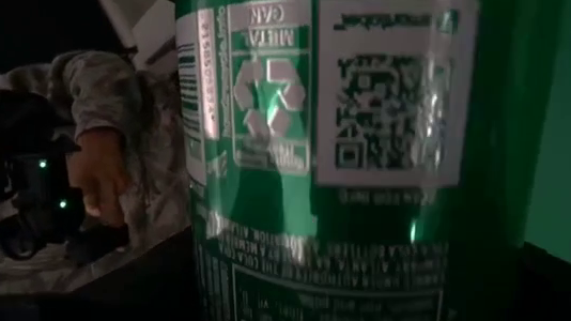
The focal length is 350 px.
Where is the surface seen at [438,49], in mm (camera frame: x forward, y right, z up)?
(56, 25, 18)

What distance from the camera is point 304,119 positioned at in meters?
0.061

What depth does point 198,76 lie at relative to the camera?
0.226 ft

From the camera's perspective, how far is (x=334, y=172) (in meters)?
0.061

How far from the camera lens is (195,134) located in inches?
2.86

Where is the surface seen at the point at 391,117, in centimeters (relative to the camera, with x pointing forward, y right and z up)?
(5.8, 1.8, 0.7)

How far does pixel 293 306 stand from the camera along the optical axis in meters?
0.065

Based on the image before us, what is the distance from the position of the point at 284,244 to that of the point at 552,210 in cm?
30.2

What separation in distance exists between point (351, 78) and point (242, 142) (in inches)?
0.91

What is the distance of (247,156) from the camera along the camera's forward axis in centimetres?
6.6

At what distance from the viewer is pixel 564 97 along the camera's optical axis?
24.3 centimetres

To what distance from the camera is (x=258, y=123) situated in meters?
0.064

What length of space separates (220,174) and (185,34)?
0.029 metres

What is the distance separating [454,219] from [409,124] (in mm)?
19

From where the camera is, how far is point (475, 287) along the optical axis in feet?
0.210

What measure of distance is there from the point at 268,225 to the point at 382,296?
0.080 feet

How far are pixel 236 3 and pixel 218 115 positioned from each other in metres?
0.020

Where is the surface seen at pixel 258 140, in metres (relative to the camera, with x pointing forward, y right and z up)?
(0.065, -0.005, 0.004)
